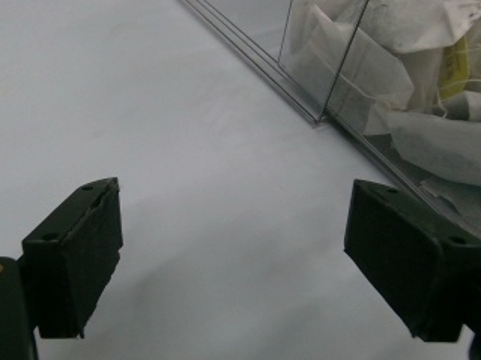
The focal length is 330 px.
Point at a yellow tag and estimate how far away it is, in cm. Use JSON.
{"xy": [454, 66], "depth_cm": 10.8}
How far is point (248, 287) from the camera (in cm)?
11.6
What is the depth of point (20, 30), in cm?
21.3
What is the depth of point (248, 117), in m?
0.17
